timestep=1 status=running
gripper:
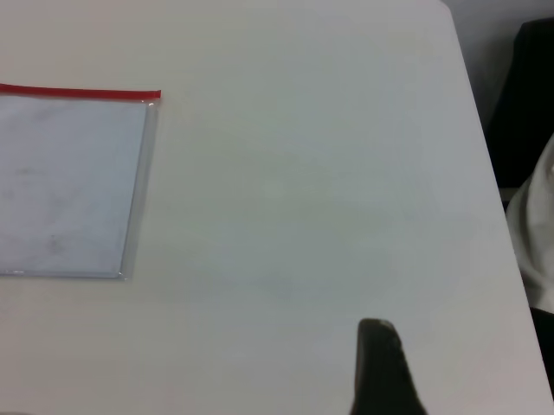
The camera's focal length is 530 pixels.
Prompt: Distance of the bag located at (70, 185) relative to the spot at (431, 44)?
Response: Approx. 0.489 m.

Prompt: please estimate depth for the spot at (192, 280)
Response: Approx. 0.502 m.

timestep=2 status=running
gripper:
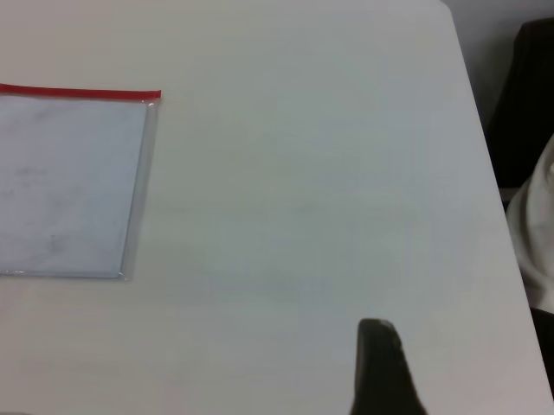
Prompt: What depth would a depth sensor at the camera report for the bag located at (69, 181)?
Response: Approx. 0.551 m.

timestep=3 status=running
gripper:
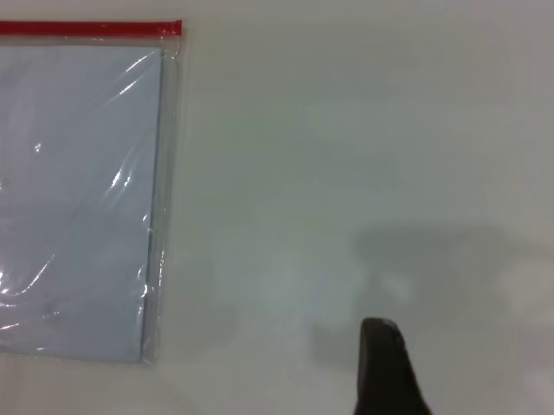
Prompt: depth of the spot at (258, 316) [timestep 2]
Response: Approx. 0.488 m.

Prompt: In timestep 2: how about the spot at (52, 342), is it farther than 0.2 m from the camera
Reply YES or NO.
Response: YES.

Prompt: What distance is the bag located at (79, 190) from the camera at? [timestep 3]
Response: Approx. 0.373 m.

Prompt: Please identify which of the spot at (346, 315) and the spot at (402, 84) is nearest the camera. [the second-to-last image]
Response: The spot at (346, 315).

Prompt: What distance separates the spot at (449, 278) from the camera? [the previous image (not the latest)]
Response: Approx. 0.521 m.

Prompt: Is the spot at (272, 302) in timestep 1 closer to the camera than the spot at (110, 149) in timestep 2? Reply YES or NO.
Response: YES.

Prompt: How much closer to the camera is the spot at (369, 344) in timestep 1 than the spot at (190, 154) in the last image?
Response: 0.261 m.

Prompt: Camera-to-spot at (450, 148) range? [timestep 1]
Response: Approx. 0.611 m.

